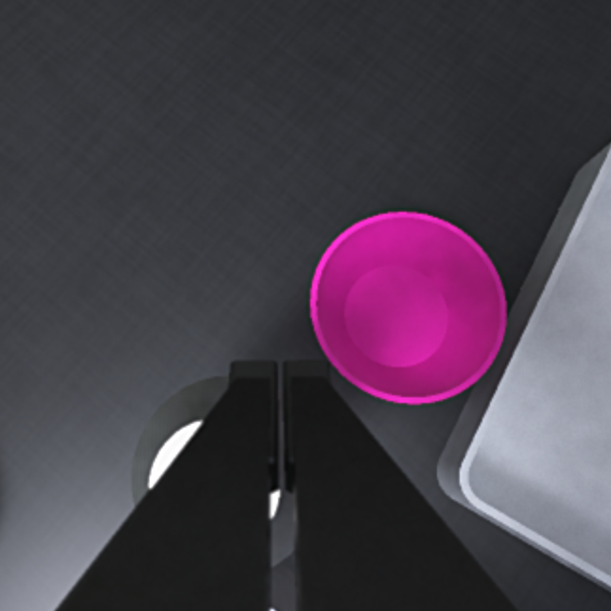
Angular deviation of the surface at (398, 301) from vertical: 90 degrees
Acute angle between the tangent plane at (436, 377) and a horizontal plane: 58 degrees
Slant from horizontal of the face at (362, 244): 60 degrees
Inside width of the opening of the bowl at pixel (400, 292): 8.0 cm
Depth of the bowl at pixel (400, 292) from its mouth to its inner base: 2.6 cm
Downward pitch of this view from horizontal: 78 degrees
